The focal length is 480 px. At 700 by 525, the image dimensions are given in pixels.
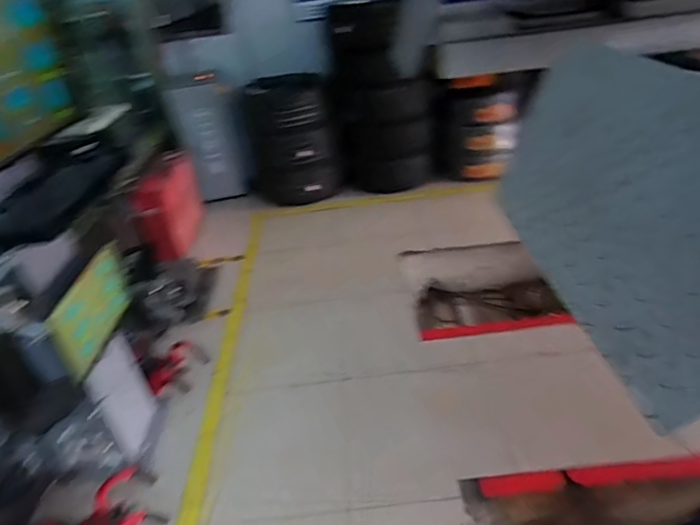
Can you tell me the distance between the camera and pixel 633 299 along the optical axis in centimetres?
53.6

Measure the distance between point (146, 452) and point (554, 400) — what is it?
62.26 inches

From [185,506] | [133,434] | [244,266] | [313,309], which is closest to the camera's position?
[185,506]

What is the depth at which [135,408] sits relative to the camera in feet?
5.919

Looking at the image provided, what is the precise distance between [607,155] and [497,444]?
1.701 m

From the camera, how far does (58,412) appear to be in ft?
5.026

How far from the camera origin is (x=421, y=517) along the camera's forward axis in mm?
1475

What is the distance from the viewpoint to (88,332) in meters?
1.514

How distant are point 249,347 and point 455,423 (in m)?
1.017

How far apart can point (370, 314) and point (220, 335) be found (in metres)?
0.748

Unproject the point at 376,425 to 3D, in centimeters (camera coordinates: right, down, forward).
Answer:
(12.2, 75.2, 221.0)

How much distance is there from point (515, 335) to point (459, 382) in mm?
341

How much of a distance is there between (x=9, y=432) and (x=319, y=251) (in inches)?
58.22

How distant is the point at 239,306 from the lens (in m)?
2.506

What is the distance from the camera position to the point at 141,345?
7.171 feet

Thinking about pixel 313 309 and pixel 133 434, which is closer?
pixel 133 434

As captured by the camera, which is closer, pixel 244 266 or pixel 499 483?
pixel 499 483

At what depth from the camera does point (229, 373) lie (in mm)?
2254

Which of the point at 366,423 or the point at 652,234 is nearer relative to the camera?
the point at 652,234

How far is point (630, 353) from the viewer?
51.4 cm

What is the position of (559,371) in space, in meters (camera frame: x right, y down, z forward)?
(0.821, 0.427, 1.878)

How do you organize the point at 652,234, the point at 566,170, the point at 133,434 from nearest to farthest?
the point at 652,234, the point at 566,170, the point at 133,434

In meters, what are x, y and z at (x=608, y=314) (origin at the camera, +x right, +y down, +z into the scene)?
(0.300, 0.061, 0.557)
